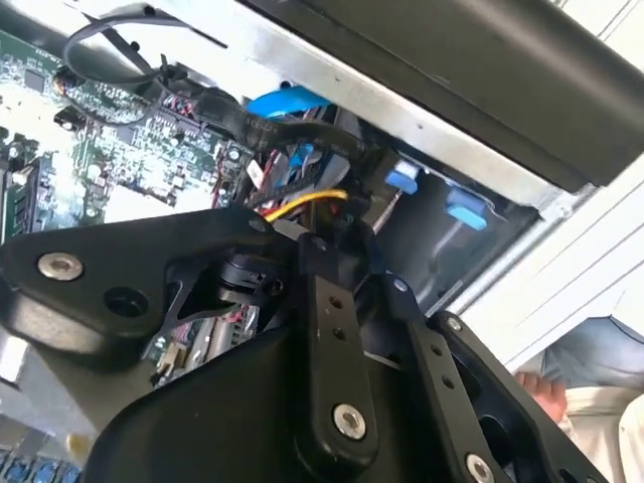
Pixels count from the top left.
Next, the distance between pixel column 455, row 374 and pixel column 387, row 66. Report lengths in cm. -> 8
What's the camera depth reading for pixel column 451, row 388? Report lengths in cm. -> 8
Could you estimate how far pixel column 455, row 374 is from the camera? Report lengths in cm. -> 9
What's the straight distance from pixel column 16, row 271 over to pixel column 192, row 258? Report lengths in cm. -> 3
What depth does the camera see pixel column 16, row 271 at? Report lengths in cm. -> 6
